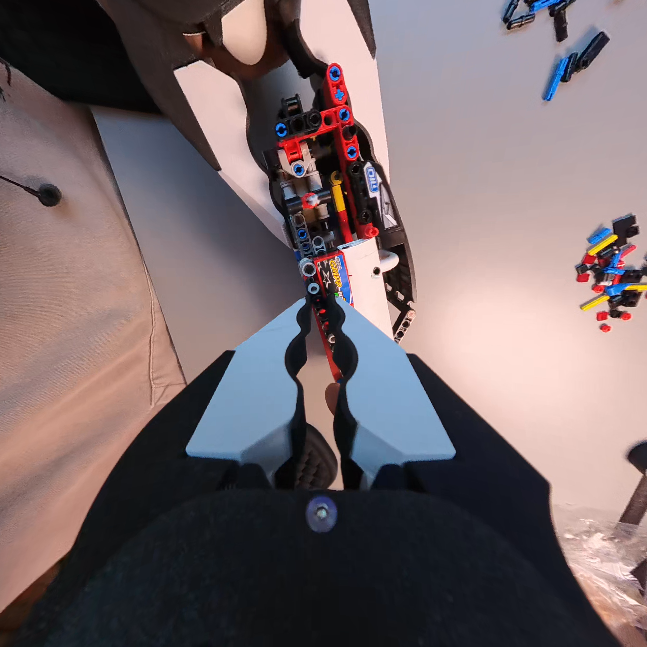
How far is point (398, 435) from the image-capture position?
0.067m

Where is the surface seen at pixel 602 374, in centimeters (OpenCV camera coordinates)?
(31.3, 5.7, 30.5)

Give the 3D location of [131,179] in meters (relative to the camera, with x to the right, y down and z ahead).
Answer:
(-0.170, -0.128, 0.240)

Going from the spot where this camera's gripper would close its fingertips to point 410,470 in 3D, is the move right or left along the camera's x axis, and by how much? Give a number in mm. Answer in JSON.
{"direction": "right", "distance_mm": 19}

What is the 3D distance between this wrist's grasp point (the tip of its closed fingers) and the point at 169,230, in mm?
194

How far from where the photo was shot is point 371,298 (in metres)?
0.163

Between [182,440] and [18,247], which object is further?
[18,247]

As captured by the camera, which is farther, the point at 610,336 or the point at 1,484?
the point at 610,336

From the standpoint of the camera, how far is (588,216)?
0.242 metres

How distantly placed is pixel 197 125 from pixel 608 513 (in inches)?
26.04

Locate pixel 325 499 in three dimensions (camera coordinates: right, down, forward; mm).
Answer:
(0, 34, 52)

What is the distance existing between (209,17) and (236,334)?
23.8cm

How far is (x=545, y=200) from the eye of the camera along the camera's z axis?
0.238 meters

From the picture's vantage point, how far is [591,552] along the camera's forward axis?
38.3 centimetres

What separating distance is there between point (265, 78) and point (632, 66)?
27.4 centimetres

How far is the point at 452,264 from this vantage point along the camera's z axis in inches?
10.32

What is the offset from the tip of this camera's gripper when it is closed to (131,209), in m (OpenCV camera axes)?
(-0.176, -0.091, 0.097)

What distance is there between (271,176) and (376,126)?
6.6 cm

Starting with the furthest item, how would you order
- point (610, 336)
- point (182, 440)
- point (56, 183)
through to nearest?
point (610, 336) → point (56, 183) → point (182, 440)

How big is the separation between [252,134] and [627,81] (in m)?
0.289

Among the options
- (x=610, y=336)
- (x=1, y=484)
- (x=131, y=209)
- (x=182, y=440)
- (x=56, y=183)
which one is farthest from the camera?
(x=610, y=336)

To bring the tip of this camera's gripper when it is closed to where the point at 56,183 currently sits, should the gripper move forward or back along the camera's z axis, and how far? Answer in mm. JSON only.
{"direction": "forward", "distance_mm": 50}

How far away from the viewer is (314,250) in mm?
157

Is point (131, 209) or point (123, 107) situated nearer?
point (123, 107)

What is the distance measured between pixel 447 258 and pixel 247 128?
7.97 inches

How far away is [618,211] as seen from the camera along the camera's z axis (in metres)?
0.240

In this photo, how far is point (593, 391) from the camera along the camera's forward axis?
0.314 metres
